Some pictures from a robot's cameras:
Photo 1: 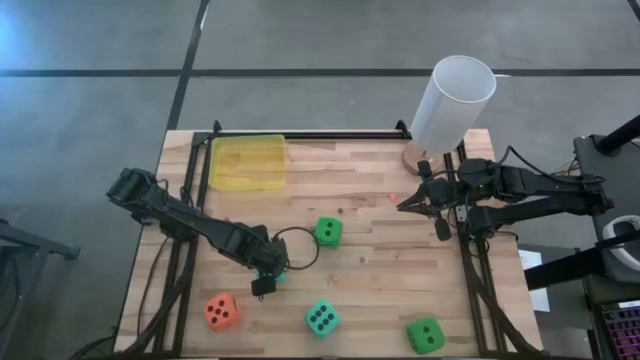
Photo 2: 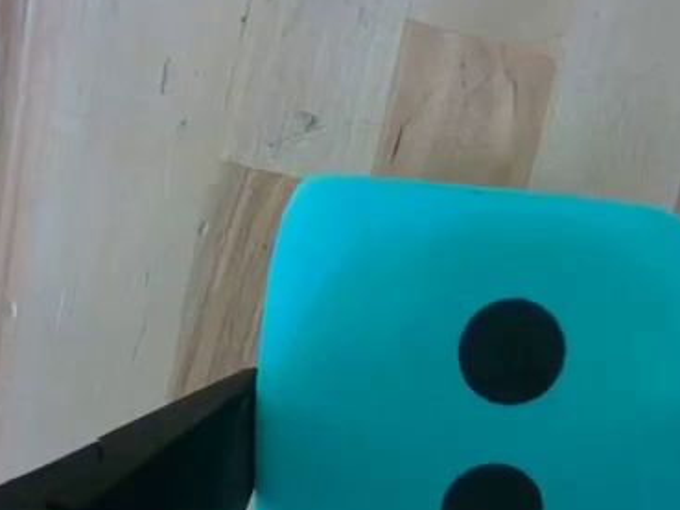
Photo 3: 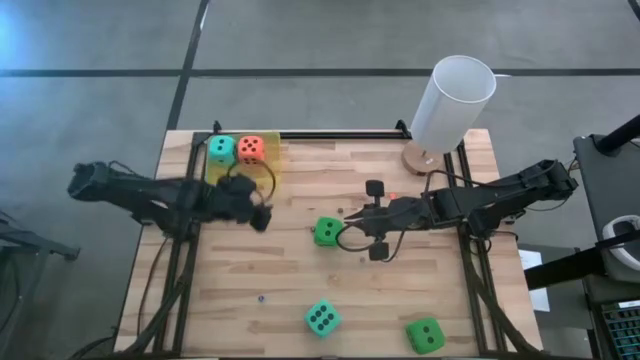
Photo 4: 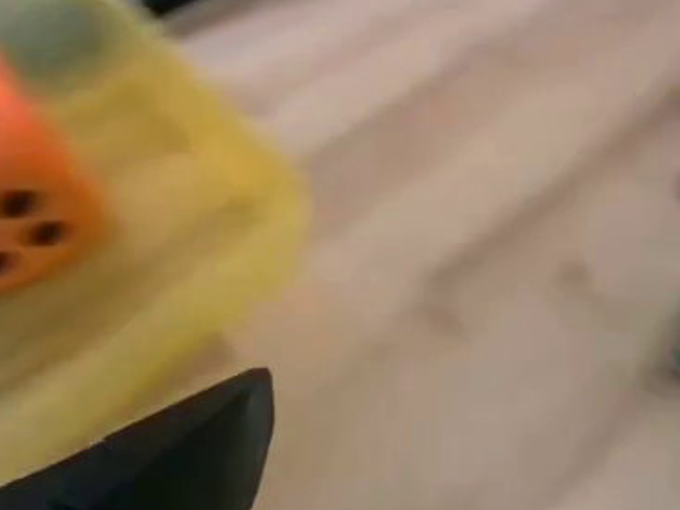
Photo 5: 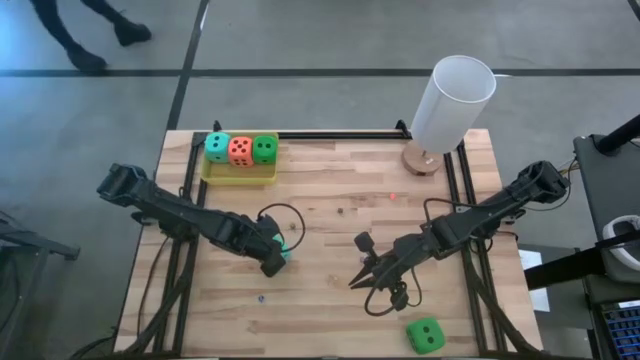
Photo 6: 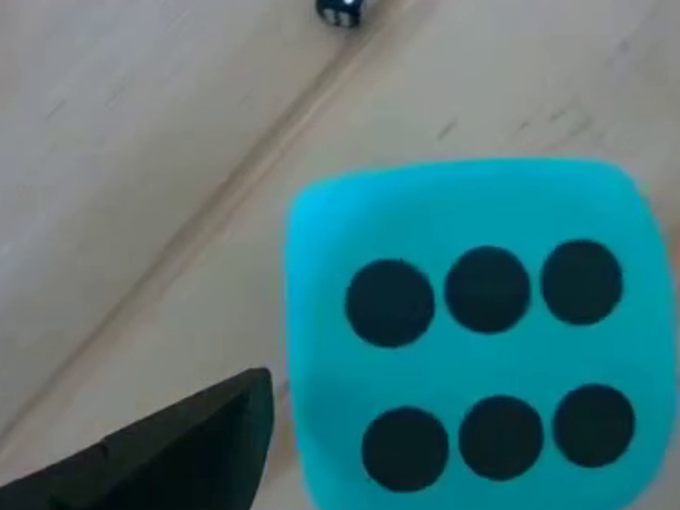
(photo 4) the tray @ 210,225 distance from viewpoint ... 12.7 inches
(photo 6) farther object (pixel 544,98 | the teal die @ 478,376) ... Pixel 544,98
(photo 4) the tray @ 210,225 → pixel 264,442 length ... 9.0 inches
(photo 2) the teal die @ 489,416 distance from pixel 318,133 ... 3.9 inches
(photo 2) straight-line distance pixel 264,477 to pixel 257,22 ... 4.6 inches
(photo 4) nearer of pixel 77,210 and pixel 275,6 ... Pixel 77,210
